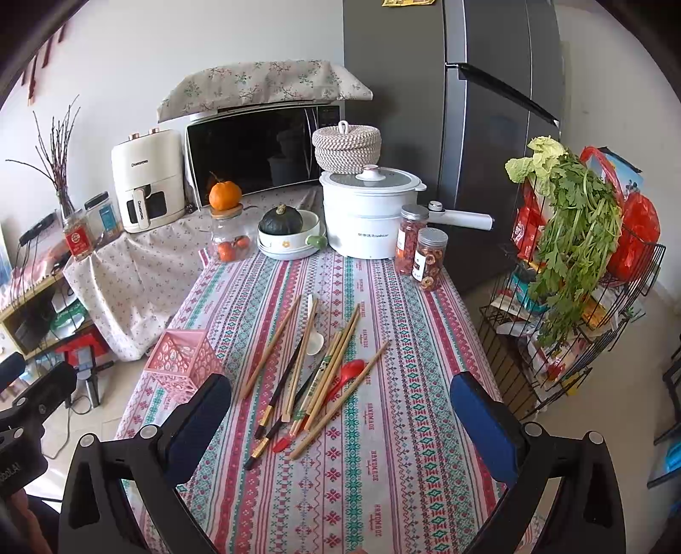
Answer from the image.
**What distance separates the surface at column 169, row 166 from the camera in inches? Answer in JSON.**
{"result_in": 22.0}

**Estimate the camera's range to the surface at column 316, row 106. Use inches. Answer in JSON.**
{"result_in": 23.4}

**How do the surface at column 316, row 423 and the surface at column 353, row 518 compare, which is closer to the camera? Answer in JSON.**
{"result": "surface at column 353, row 518"}

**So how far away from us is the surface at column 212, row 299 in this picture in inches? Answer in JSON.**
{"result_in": 19.7}

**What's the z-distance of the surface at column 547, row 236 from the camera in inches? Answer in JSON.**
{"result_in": 10.5}

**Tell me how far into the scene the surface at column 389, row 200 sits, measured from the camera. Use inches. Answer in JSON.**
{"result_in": 19.2}

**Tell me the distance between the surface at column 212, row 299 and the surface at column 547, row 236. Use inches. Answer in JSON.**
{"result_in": 23.7}

